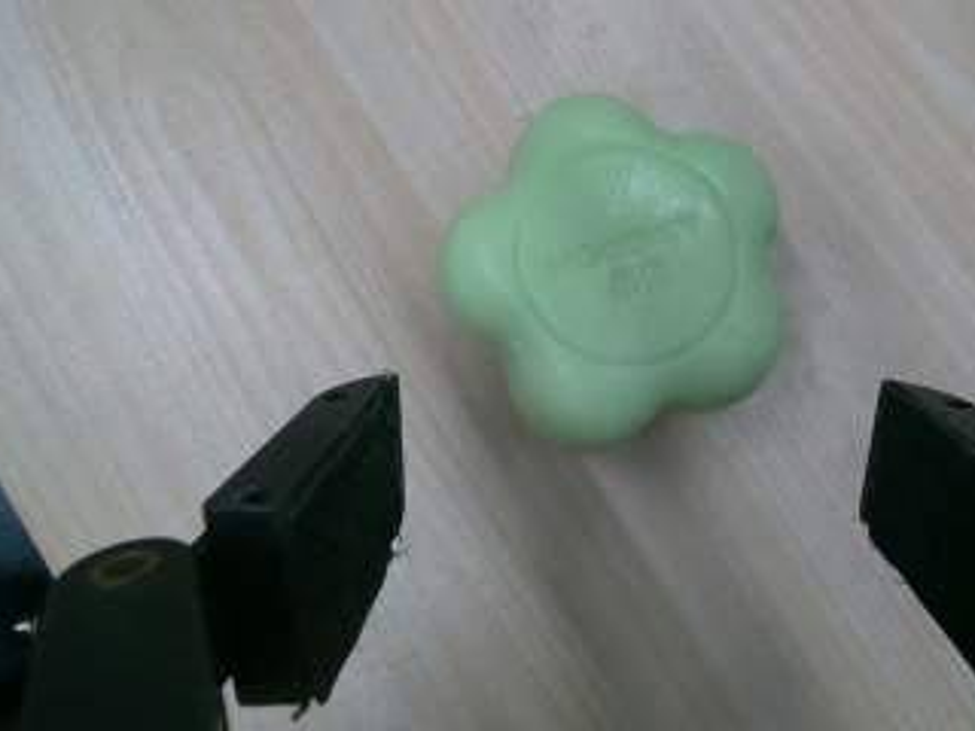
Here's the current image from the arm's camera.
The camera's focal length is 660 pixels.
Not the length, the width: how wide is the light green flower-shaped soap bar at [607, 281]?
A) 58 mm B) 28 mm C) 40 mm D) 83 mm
A
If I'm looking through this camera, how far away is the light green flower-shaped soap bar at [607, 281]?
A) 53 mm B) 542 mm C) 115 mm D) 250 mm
C
